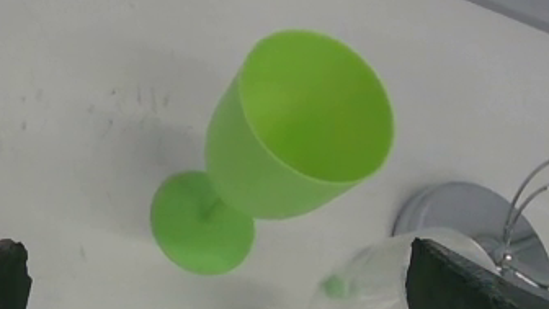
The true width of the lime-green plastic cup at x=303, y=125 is 3 inches.
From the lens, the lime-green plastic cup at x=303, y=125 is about 14 inches away.
